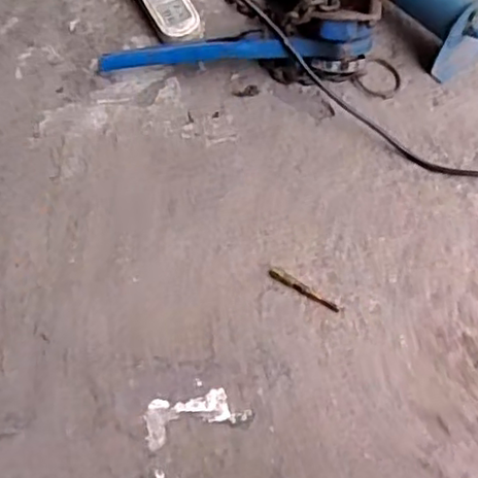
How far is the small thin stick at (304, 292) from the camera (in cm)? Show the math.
Edges: (268, 269), (340, 311)
True size ≈ 8.6 cm
Apparent size = √((340 - 268)² + (311 - 269)²) = 83 px
Focal length ≈ 670 px
Depth = focal length · true size / apparent size = 670 · 8.6 / 83 = 69.4 cm
